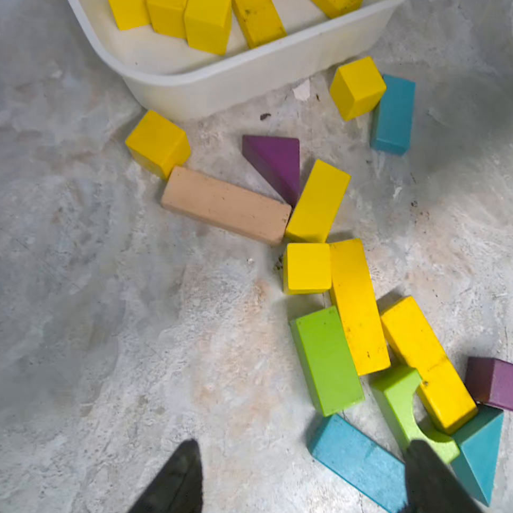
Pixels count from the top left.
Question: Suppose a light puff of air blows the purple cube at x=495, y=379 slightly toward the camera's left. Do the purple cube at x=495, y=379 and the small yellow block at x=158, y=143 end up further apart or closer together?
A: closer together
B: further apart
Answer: A: closer together

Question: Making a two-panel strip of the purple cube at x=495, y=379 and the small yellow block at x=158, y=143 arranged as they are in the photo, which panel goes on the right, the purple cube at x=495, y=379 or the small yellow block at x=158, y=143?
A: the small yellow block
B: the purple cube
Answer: B: the purple cube

